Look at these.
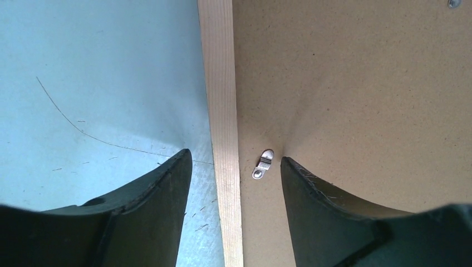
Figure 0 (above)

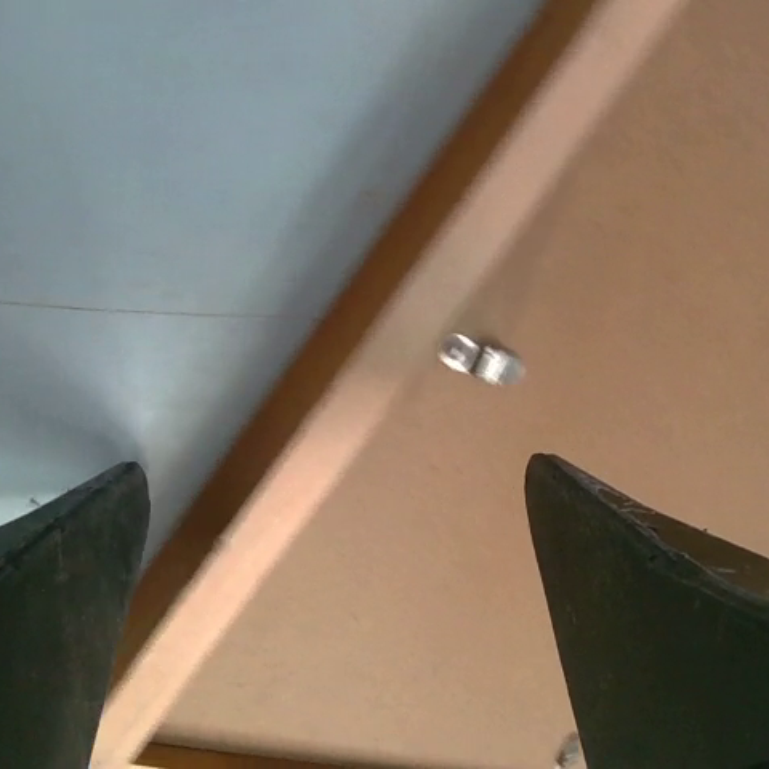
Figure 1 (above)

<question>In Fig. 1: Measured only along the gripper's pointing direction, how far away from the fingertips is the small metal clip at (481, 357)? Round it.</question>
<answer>3cm</answer>
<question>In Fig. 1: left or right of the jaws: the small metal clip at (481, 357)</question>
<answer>right</answer>
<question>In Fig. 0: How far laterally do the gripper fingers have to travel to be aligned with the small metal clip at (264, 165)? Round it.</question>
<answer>right: 2cm</answer>
